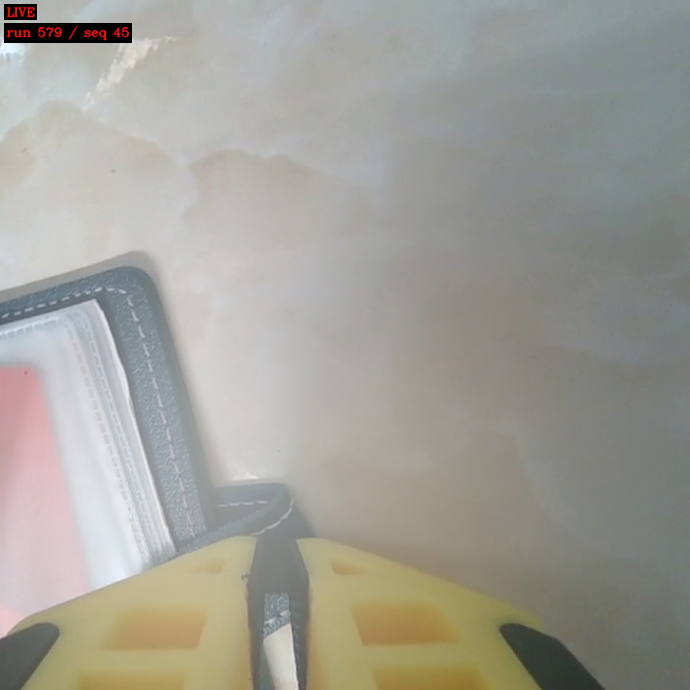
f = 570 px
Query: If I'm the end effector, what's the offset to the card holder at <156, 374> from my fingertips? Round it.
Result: 2 cm left, then 3 cm up, then 1 cm forward
